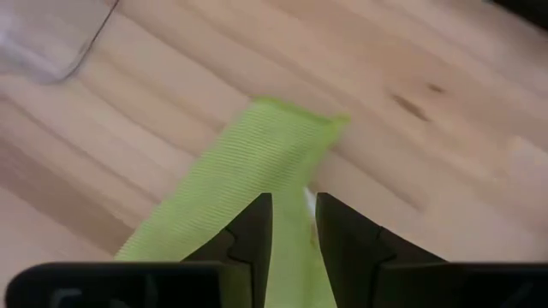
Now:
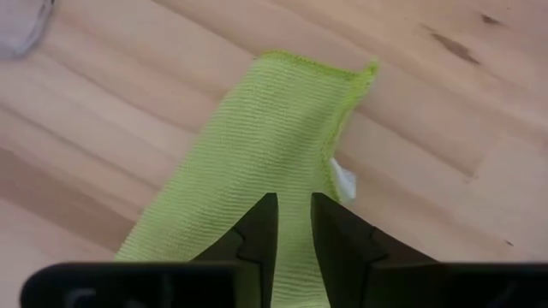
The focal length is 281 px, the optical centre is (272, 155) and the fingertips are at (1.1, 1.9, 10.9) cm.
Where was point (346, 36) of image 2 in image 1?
[325, 90]
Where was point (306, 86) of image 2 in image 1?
[290, 127]
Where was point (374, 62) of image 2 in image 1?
[345, 112]
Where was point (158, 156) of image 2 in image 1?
[162, 174]
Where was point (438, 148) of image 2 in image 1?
[395, 185]
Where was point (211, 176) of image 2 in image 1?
[207, 194]
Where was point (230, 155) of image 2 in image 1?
[224, 177]
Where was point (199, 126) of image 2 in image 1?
[199, 151]
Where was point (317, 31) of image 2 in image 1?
[302, 84]
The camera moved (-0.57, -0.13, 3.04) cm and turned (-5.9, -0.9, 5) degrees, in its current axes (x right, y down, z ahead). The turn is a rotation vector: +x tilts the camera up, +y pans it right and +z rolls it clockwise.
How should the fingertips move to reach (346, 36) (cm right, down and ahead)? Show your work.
In image 1: (325, 90)
Lens distortion: small
With the camera's turn undone = (325, 90) rotated by (5.9, 0.9, -5) degrees = (324, 54)
Shift in x = 324 - 346 = -22 px
Pixels from centre = 324 - 272 = 52 px
Depth = (focal length × move right - pixels from centre × move ahead) / shift = (281 × (-0.57) - 52 × 3.04) / (-22) = (-160.17 - 158.08) / (-22) = -318.25 / (-22) = 14.5 cm
Right of the camera = (x - centre x) × depth / focal length = (346 - 272) × 14.5 / 281 = 3.8 cm
Down from the camera = (y - centre y) × depth / focal length = (36 - 155) × 14.5 / 281 = -6.1 cm
Offset = (right, down, depth) - fingertips = (3.8, -6.1, 14.5) - (1.1, 1.9, 10.9) = (2.7, -8.0, 3.6) cm
Would the fingertips close on that exact spot? no
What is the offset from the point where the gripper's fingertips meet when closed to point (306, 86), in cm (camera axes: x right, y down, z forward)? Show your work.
In image 1: (290, 127)
Lens distortion: small
With the camera's turn undone = (290, 127) rotated by (5.9, 0.9, -5) degrees = (291, 96)
Shift in x = 291 - 306 = -15 px
Pixels from centre = 291 - 272 = 19 px
Depth = (focal length × move right - pixels from centre × move ahead) / shift = (281 × (-0.57) - 19 × 3.04) / (-15) = (-160.17 - 57.76) / (-15) = -217.93 / (-15) = 14.5 cm
Right of the camera = (x - centre x) × depth / focal length = (306 - 272) × 14.5 / 281 = 1.8 cm
Down from the camera = (y - centre y) × depth / focal length = (86 - 155) × 14.5 / 281 = -3.6 cm
Offset = (right, down, depth) - fingertips = (1.8, -3.6, 14.5) - (1.1, 1.9, 10.9) = (0.7, -5.5, 3.6) cm
Would the fingertips close on that exact spot? no
